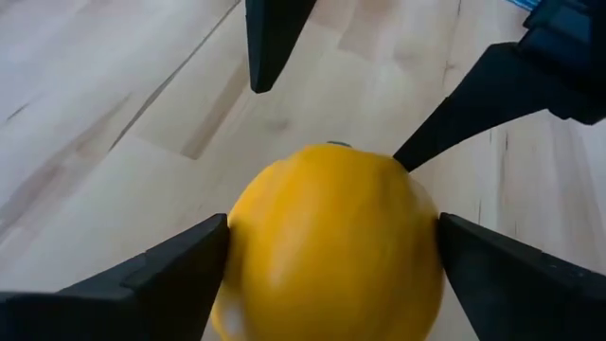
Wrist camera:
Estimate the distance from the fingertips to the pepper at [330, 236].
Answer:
26 mm
